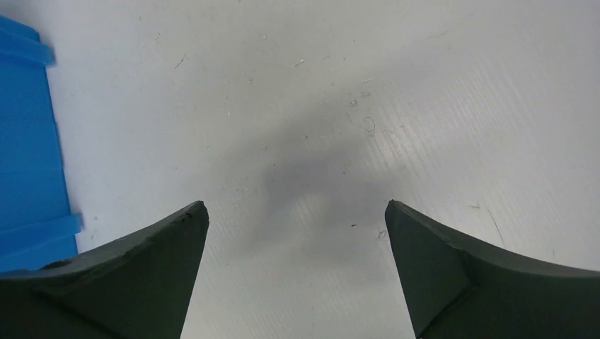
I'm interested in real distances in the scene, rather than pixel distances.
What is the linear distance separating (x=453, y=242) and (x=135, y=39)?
0.845 feet

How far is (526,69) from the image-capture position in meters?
0.194

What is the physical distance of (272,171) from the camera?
8.80 inches

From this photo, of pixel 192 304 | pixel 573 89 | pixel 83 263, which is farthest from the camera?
pixel 192 304

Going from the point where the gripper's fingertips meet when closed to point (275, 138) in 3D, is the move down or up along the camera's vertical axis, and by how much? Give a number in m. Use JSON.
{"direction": "up", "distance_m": 0.042}

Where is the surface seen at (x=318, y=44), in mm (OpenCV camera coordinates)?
(13, -90, 214)

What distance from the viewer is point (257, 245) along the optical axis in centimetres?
22.9

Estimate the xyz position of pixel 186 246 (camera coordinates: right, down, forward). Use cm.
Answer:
(-4.6, 3.0, 12.2)

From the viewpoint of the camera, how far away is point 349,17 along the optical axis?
20.9cm

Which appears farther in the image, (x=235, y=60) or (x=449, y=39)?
(x=235, y=60)

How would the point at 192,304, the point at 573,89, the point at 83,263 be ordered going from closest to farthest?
the point at 83,263
the point at 573,89
the point at 192,304

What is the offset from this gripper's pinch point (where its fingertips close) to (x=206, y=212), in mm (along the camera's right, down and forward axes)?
(-45, 2, 2)

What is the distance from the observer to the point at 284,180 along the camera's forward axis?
0.222 m

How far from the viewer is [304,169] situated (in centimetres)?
22.0

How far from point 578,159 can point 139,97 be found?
0.310m

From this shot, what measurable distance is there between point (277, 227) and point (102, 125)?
162mm

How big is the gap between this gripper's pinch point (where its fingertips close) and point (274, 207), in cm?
7.8

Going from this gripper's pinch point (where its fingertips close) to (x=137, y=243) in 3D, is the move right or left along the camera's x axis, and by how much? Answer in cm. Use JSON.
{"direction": "left", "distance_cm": 4.9}

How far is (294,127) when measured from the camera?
220 mm

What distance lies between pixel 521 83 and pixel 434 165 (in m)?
0.075

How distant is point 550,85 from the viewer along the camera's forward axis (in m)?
0.193

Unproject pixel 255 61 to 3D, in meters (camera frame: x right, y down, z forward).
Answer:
(-0.033, -0.080, 0.221)

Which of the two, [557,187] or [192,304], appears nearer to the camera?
[557,187]

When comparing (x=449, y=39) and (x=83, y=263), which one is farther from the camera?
(x=449, y=39)

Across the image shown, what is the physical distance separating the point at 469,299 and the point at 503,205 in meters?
0.152

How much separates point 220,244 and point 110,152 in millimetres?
116

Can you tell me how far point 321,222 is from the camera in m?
0.220
